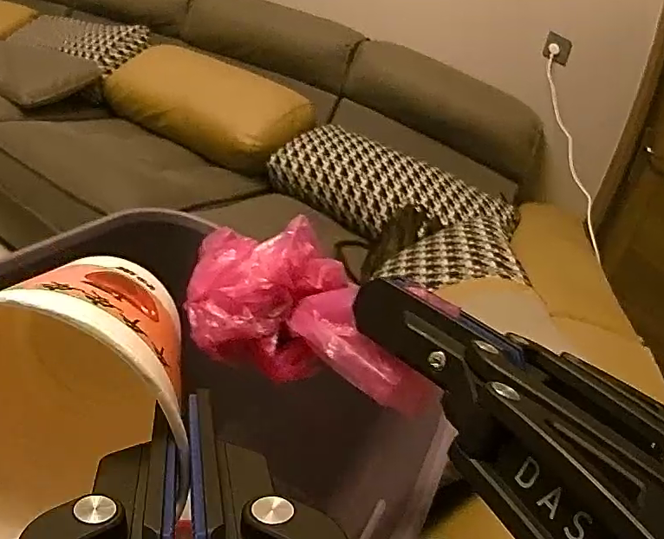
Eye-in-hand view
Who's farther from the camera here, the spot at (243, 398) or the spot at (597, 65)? the spot at (597, 65)
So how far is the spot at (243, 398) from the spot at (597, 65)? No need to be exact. approx. 68 inches
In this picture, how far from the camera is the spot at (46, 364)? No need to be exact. approx. 5 inches
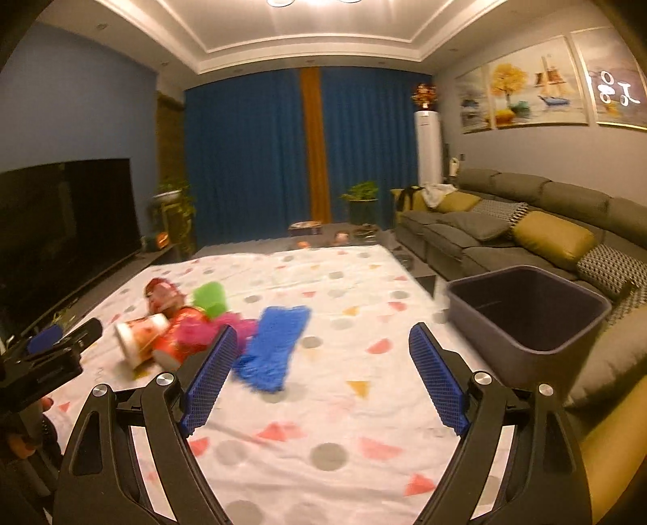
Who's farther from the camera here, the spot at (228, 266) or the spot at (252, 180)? the spot at (252, 180)
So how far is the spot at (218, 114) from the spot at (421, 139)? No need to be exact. approx. 111 inches
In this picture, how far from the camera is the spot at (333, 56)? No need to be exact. approx. 94 inches
